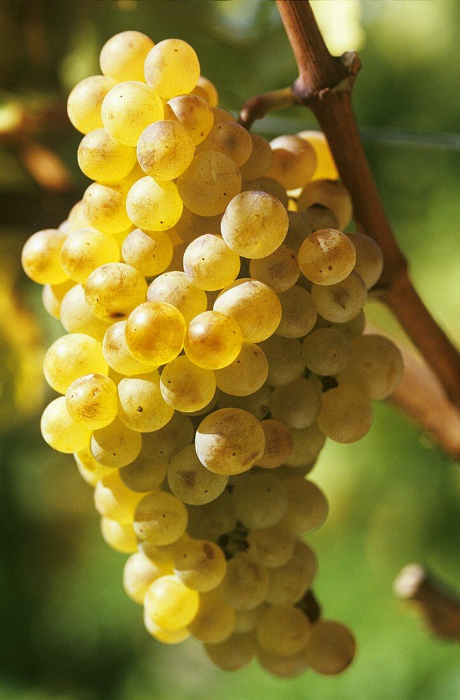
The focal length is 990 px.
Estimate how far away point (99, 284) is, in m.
0.229
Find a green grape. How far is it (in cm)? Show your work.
Pixel: (229, 441)
Opposite edges: (196, 448), (263, 433)
Size in pixels = √((263 - 196)² + (448 - 433)²) = 69 px
Actual size ≈ 1.5 cm
Depth = focal length · actual size / size in pixels = 990 · 1.5 / 69 = 21.5 cm
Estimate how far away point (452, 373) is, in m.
0.298
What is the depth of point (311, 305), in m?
0.238
